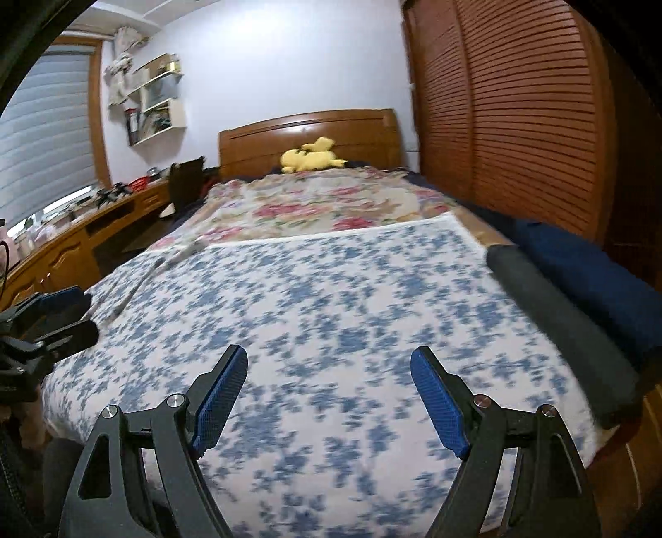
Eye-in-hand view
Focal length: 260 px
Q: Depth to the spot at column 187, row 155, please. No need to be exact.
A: About 187 cm
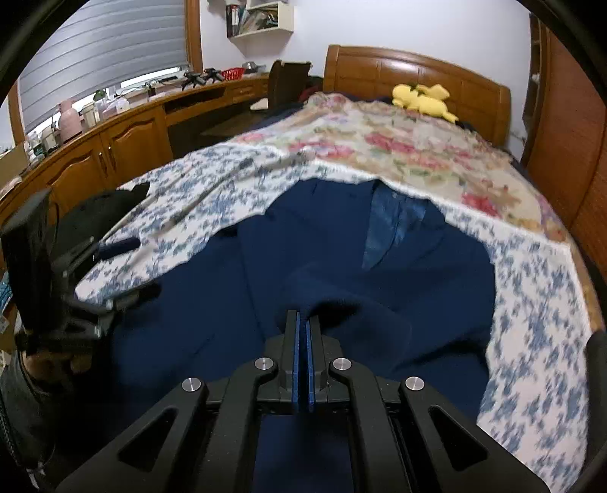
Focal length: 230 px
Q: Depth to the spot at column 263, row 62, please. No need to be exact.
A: About 156 cm
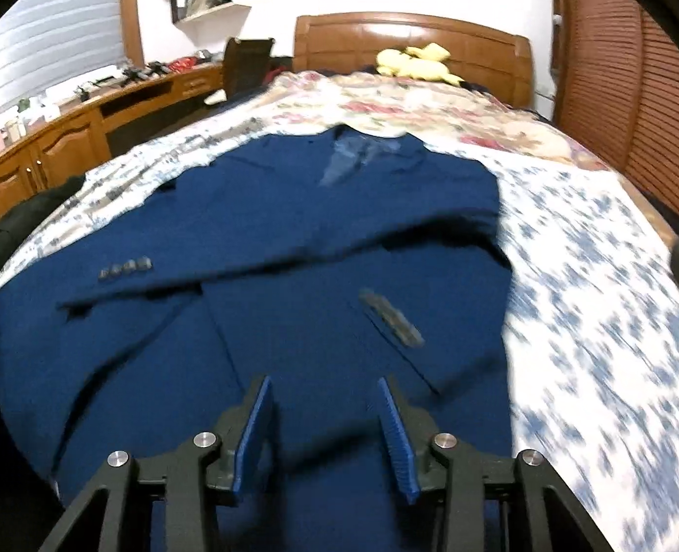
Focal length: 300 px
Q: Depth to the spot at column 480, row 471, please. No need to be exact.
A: About 6 cm
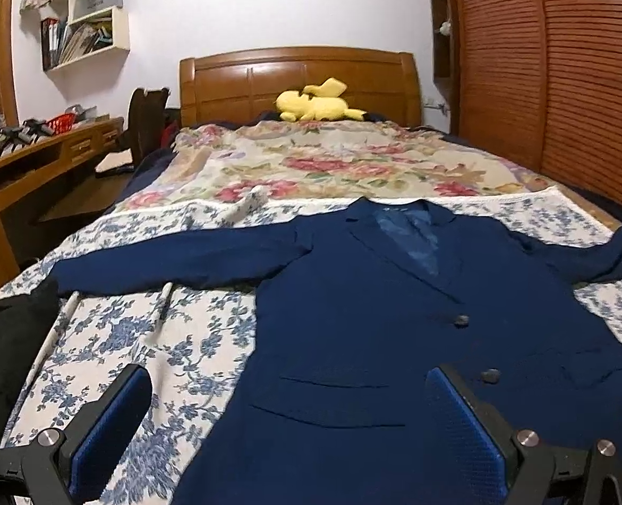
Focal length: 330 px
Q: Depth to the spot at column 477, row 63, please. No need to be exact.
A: About 133 cm
